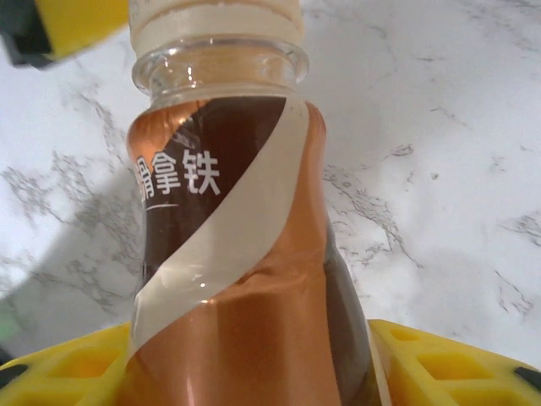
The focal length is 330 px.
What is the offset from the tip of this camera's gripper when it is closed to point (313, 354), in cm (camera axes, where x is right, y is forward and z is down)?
(0.7, -3.4, -1.0)

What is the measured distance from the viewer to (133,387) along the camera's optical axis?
0.060 m

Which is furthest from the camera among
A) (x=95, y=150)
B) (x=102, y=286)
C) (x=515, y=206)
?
(x=95, y=150)

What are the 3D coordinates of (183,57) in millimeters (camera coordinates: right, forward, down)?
(-18, 67, -30)

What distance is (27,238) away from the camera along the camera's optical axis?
0.280m

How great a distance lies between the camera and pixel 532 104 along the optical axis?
0.705 ft

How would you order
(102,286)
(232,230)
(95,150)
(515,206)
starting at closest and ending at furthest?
1. (232,230)
2. (515,206)
3. (102,286)
4. (95,150)

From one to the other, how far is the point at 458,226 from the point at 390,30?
0.151 metres

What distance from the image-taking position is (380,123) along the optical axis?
234mm

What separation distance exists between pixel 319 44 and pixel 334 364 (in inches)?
9.91

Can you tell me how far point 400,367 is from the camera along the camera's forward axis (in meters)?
0.065

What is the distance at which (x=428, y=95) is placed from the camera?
0.231m

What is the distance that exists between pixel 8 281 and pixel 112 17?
229 millimetres

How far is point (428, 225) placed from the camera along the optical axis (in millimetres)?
214

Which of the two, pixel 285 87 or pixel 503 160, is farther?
pixel 503 160

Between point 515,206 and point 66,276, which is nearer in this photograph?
point 515,206

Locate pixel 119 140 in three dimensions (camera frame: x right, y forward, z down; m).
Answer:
(-0.127, 0.280, -0.055)

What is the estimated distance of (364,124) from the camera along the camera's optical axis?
23.7cm

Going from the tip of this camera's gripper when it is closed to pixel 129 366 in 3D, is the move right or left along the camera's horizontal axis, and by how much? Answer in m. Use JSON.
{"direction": "left", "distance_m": 0.028}

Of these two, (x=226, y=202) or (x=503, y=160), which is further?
(x=503, y=160)

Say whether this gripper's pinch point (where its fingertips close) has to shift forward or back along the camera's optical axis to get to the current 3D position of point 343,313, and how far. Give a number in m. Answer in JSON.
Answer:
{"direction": "back", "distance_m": 0.028}

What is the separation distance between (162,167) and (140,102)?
252 mm

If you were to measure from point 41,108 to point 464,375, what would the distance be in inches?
14.50

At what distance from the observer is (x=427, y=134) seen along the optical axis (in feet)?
0.741

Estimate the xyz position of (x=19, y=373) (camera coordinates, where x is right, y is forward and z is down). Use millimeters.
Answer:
(-46, 61, 31)

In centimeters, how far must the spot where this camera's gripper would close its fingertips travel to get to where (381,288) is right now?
14.0
